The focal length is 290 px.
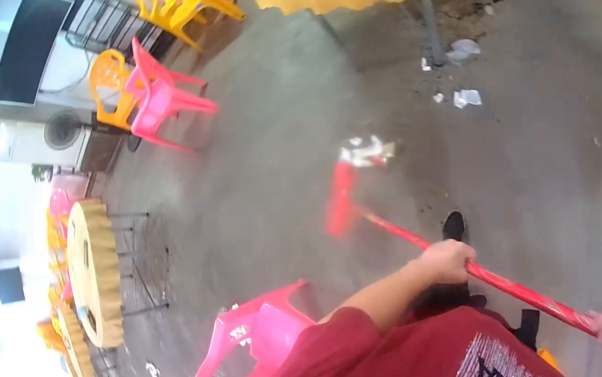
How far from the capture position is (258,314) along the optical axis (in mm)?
1070

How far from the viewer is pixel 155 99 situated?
1.51 meters

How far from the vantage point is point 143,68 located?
1.25 metres

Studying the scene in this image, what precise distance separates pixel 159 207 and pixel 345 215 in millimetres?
1569

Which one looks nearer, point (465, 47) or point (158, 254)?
point (465, 47)

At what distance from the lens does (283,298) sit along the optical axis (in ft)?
3.69

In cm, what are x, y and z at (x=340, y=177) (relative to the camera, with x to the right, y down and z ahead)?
(19.1, -5.6, 139.2)

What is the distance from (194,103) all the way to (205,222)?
786mm

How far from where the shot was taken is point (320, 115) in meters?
1.48

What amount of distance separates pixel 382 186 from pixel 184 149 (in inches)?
56.78

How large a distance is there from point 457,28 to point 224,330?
1.68 metres

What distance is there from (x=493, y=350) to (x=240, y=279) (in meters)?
1.67

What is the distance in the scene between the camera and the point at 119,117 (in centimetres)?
194.1

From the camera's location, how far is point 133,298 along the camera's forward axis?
2.30m

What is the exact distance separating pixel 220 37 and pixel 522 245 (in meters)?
2.29

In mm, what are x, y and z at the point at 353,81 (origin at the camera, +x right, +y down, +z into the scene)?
(247, -553, 1382)

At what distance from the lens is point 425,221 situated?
122.6 centimetres

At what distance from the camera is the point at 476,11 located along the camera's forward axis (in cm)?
105.1

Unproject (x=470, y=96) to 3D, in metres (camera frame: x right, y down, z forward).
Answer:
(0.727, -0.436, 1.067)
